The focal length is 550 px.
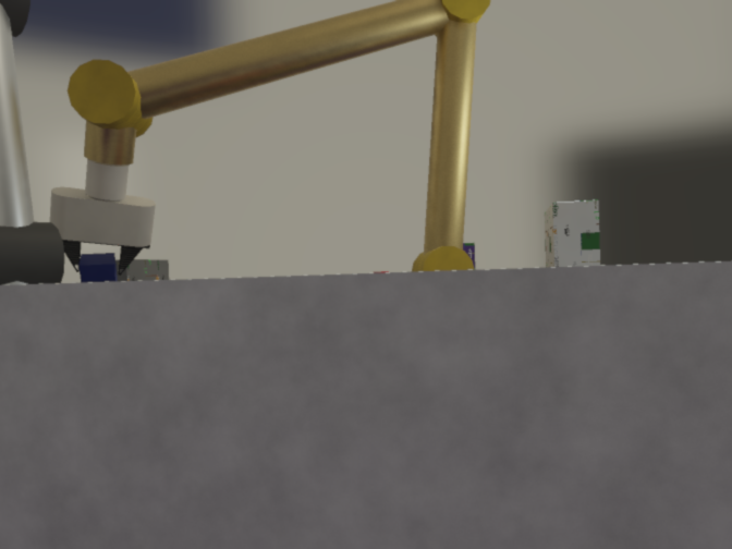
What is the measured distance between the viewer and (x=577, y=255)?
29.19 inches

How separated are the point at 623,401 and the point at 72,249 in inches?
26.20

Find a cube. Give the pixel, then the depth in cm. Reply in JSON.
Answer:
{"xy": [98, 267], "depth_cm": 72.7}

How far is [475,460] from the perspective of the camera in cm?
39.5

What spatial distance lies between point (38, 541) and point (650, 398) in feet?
1.628

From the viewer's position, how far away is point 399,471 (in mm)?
406

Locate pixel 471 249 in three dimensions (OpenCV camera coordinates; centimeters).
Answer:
(19.0, -4.4, 99.3)

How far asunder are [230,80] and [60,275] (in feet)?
1.010

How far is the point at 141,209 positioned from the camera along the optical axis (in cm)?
71.6

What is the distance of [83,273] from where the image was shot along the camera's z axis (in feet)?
2.372

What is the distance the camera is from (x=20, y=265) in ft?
1.771

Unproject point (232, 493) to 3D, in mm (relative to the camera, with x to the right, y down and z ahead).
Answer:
(-103, 171, 433)

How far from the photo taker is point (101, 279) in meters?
0.734

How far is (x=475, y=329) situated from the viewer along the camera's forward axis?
0.394m

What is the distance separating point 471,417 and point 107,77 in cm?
55.0
